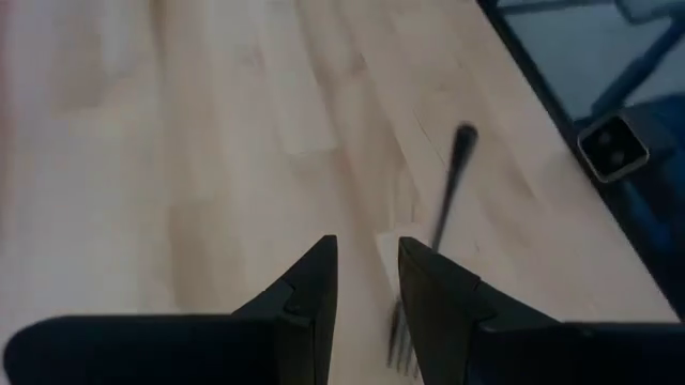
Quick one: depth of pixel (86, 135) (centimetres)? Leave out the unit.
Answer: 27.6
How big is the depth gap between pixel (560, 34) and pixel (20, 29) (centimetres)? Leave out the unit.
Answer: 5.5
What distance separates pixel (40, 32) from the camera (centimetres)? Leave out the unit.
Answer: 31.7
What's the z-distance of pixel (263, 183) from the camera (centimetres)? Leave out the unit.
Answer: 27.0
